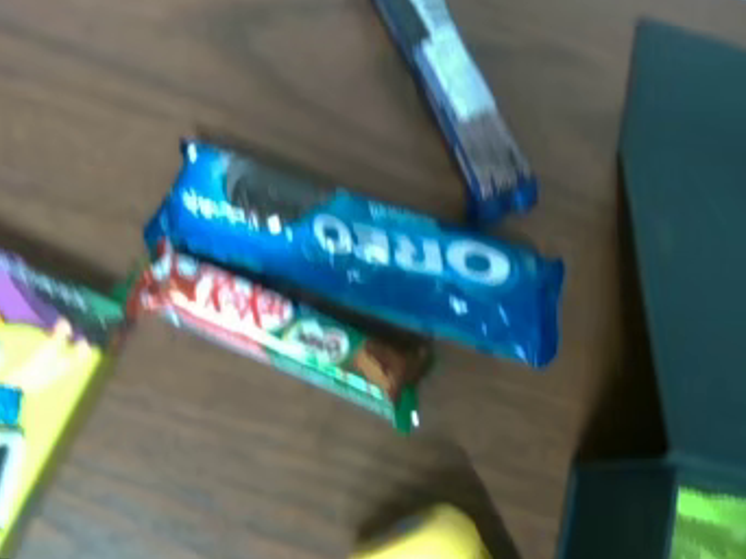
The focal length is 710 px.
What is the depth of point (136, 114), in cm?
33.3
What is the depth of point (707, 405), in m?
0.26
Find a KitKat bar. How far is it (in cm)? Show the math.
Pixel: (367, 367)
Edges: (144, 271), (413, 386)
Size in the image = √((413 − 144)² + (386 − 271)²) = 293 px
True size ≈ 12.6 cm
Depth = focal length × true size / size in the image = 710 × 12.6 / 293 = 30.5 cm
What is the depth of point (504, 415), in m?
0.33
